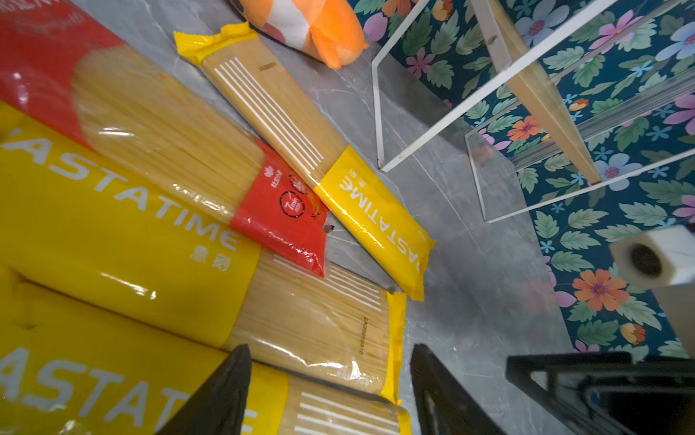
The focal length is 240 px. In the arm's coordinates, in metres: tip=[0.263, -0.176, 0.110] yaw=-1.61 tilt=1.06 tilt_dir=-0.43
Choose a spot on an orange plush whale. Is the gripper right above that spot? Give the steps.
Orange plush whale: at (317, 26)
Spot straight below the gripper: (259, 358)
Gap right in the picture ≈ 0.008 m
Gap up in the picture ≈ 0.296 m
Picture right, in the arm's axes = (cos(yaw), sin(yaw)) = (cos(-1.61), sin(-1.61)) = (-0.039, -0.999)
Picture up, in the arm's axes = (-sin(yaw), cos(yaw)) = (0.999, -0.039)
Move = gap right × picture right + gap up × picture up = 0.008 × (-0.039, -0.999) + 0.296 × (0.999, -0.039) = (0.295, -0.020) m
New position = tip + move = (0.263, -0.176) + (0.295, -0.020) = (0.558, -0.196) m
Length of the move = √(0.295² + (-0.020)²) = 0.296 m
Lined up (within 0.02 m)? 0.296 ≥ 0.02, so no
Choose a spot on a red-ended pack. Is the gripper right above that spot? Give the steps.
Red-ended pack: at (76, 79)
Spot straight below the gripper: (259, 358)
Gap right in the picture ≈ -0.126 m
Gap up in the picture ≈ 0.127 m
Picture right, in the arm's axes = (cos(yaw), sin(yaw)) = (cos(-1.61), sin(-1.61)) = (-0.039, -0.999)
Picture up, in the arm's axes = (-sin(yaw), cos(yaw)) = (0.999, -0.039)
Move = gap right × picture right + gap up × picture up = -0.126 × (-0.039, -0.999) + 0.127 × (0.999, -0.039) = (0.132, 0.121) m
New position = tip + move = (0.263, -0.176) + (0.132, 0.121) = (0.395, -0.055) m
Length of the move = √(0.132² + 0.121²) = 0.179 m
Lined up (within 0.02 m)? 0.179 ≥ 0.02, so no
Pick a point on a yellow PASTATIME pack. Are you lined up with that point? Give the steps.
Yellow PASTATIME pack: at (353, 192)
Spot straight below the gripper: (259, 358)
Gap right in the picture ≈ 0.071 m
Gap up in the picture ≈ 0.134 m
Picture right, in the arm's axes = (cos(yaw), sin(yaw)) = (cos(-1.61), sin(-1.61)) = (-0.039, -0.999)
Picture up, in the arm's axes = (-sin(yaw), cos(yaw)) = (0.999, -0.039)
Move = gap right × picture right + gap up × picture up = 0.071 × (-0.039, -0.999) + 0.134 × (0.999, -0.039) = (0.131, -0.076) m
New position = tip + move = (0.263, -0.176) + (0.131, -0.076) = (0.394, -0.252) m
Length of the move = √(0.131² + (-0.076)²) = 0.151 m
Lined up (within 0.02 m)? 0.151 ≥ 0.02, so no
